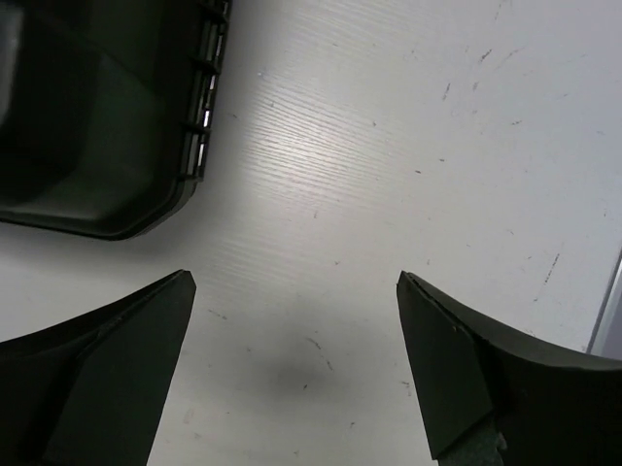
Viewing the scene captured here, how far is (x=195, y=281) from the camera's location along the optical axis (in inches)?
11.64

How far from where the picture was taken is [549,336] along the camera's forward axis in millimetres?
322

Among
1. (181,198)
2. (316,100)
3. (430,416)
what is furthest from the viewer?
(316,100)

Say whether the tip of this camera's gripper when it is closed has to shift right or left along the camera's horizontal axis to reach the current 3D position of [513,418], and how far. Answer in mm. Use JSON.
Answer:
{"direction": "right", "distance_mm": 42}

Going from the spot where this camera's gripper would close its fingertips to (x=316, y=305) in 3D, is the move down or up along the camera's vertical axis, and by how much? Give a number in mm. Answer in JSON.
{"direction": "down", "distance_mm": 37}

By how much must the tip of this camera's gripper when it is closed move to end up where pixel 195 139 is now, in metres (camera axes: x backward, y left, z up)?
(-0.034, 0.050, 0.065)

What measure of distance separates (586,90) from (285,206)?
26.6 cm

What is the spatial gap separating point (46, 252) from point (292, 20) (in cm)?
25.7

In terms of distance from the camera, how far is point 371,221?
0.30 meters

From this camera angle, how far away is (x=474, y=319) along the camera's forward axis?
97 mm

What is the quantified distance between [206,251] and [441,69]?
23.5 centimetres

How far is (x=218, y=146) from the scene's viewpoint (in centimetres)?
29.1

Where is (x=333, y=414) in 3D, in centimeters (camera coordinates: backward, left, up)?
(-31.1, -1.8, -14.4)

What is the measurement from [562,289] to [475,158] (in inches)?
5.33

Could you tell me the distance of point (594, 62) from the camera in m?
0.31

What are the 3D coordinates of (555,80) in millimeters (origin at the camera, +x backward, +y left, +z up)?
(-308, -200, 130)

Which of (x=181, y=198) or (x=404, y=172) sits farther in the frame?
(x=404, y=172)

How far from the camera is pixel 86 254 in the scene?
288 millimetres

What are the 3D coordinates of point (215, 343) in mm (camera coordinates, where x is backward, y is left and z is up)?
(-300, 76, -82)

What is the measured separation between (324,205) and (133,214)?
158 mm

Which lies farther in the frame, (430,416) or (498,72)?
(498,72)

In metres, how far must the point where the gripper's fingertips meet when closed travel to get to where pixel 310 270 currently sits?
0.15

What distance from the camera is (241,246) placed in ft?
0.97

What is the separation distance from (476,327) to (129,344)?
0.09 m

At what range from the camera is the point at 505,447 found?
0.07 m

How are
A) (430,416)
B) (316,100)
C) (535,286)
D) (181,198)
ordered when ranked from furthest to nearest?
(535,286)
(316,100)
(181,198)
(430,416)
